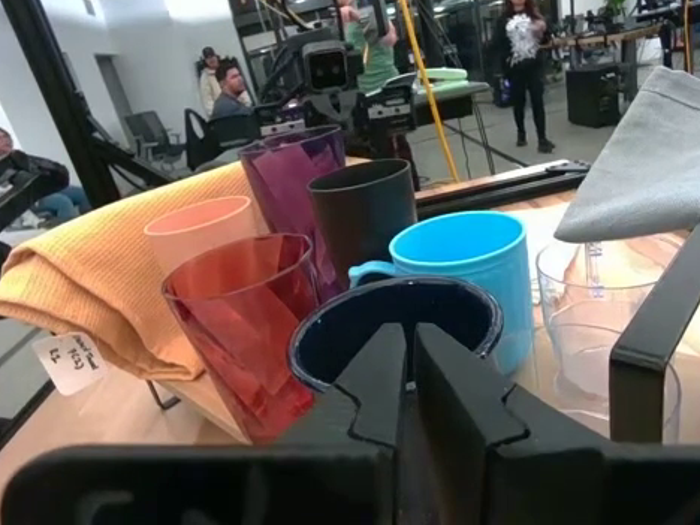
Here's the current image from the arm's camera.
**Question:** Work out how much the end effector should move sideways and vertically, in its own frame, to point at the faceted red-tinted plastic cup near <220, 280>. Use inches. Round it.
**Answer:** 4 in left, 3 in down.

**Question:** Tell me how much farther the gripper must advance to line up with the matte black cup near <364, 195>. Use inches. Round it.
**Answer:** 9 in.

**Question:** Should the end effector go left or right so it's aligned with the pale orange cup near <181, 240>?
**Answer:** Left.

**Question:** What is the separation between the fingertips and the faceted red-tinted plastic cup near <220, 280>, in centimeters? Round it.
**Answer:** 23 cm.

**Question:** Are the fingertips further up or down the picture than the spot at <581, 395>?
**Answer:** Up.

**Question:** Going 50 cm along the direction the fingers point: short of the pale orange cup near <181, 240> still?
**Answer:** Nope.

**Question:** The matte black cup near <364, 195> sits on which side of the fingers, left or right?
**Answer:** Left.

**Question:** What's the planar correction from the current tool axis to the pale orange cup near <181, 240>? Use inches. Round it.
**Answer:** 5 in left, 2 in down.

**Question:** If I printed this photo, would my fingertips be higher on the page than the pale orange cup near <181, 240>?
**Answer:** Nope.

